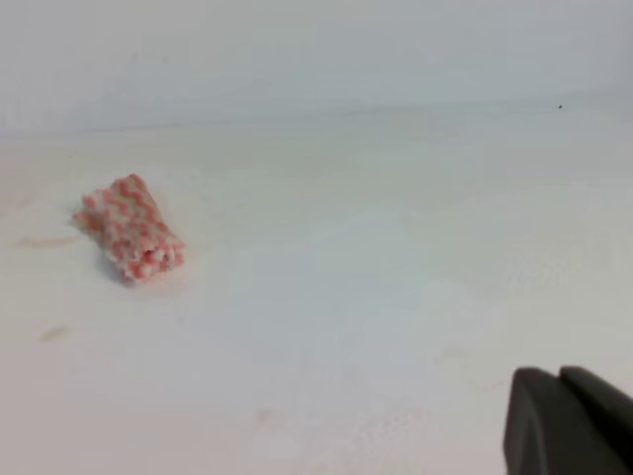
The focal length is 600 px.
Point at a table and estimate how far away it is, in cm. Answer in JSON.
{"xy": [396, 298], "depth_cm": 40.5}
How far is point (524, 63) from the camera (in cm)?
64.5
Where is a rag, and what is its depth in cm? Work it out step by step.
Pixel: (130, 240)
Edge pixels: (102, 250), (160, 213)
Span in pixels = sqrt((160 - 102)^2 + (250 - 213)^2) = 69 px
Real span ≈ 4.8 cm
Depth = focal length * real span / span in pixels = 600 * 4.8 / 69 = 41.7 cm
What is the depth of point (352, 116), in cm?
62.9
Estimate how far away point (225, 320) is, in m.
0.390
